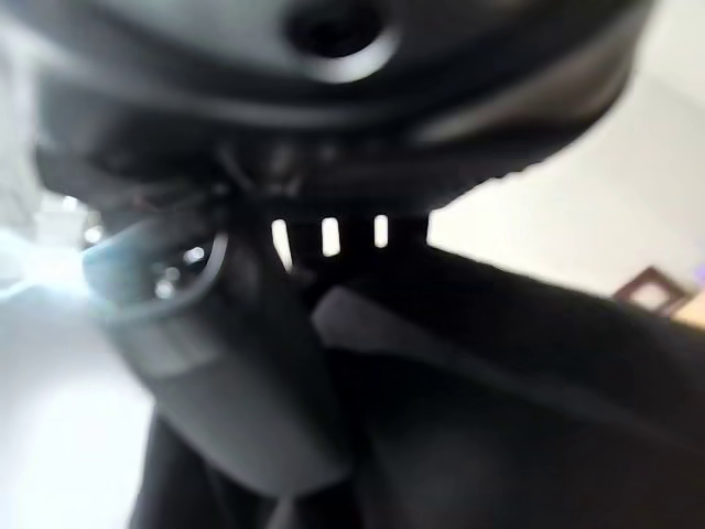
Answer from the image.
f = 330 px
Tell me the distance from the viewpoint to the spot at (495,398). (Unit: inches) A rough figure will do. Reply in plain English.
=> Estimated at 3 inches.
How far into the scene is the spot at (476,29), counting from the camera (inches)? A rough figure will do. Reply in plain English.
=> Roughly 2 inches.
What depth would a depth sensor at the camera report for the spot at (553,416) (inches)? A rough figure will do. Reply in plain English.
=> It's about 3 inches away.
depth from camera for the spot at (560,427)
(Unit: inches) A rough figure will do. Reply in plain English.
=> Somewhere near 3 inches.
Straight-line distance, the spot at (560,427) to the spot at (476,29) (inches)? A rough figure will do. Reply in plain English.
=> I get 3 inches.
